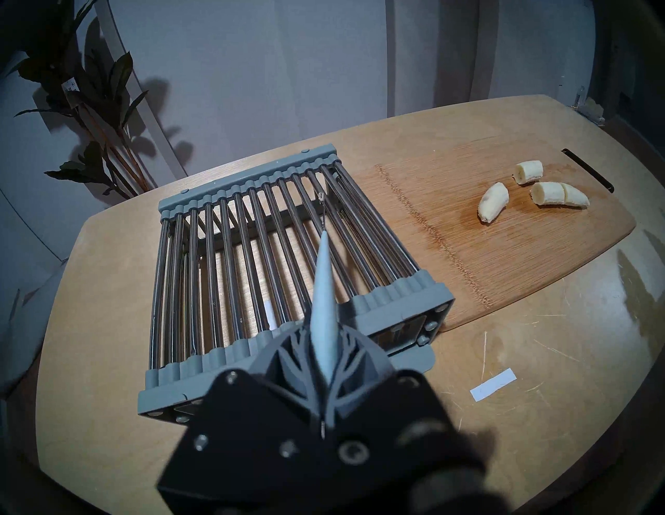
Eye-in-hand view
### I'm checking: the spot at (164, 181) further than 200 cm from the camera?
No.

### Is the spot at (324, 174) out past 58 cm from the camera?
No.

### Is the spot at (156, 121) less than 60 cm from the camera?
No.

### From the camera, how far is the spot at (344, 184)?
~26.6 cm.

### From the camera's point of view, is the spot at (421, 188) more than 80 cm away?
No.

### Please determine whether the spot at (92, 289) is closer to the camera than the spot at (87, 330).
No.

